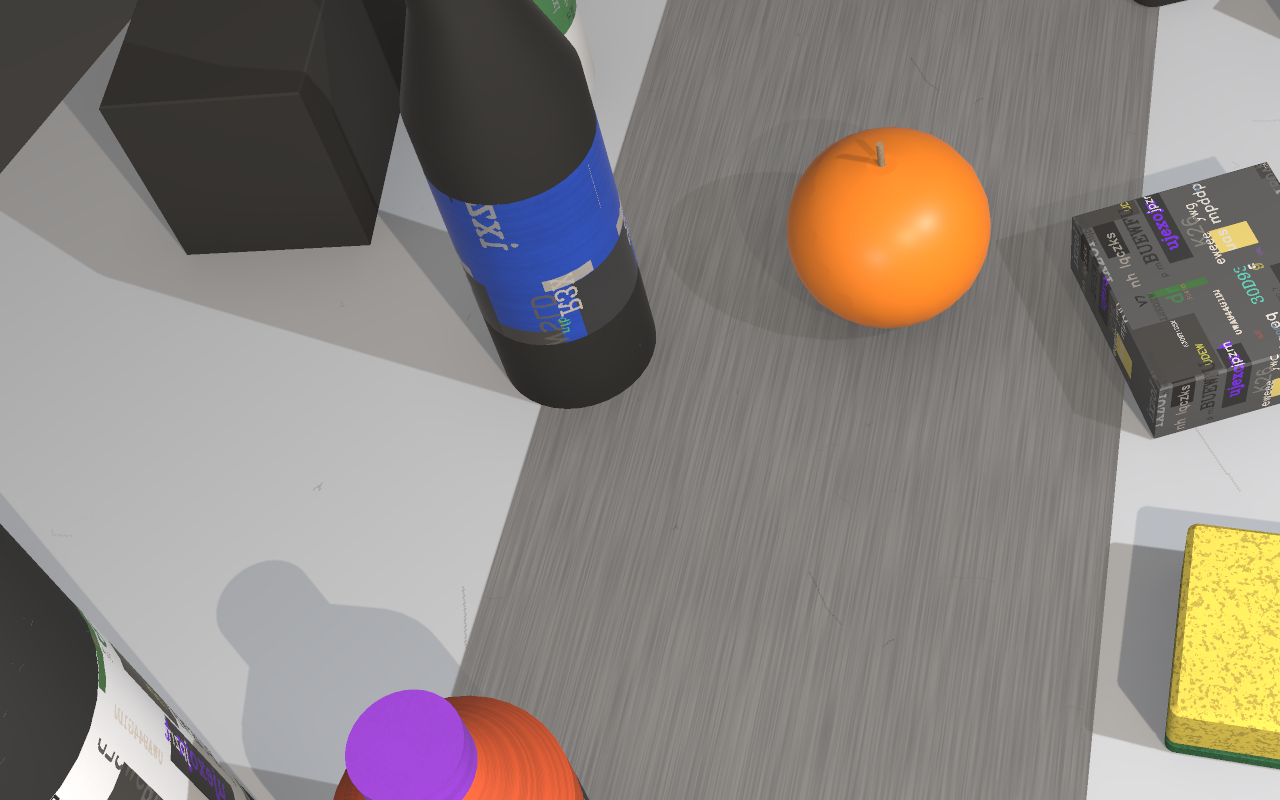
the spot at pixel (954, 644) to the box at (1189, 295) straight line ... 14.5 cm.
distant one of the box at (1189, 295), the spot at pixel (592, 67) ... The spot at pixel (592, 67).
foreground pick, the spot at pixel (965, 499) vs the spot at pixel (92, 658) ... The spot at pixel (92, 658).
closer one (the spot at pixel (418, 107), the spot at pixel (365, 40)) ... The spot at pixel (418, 107).
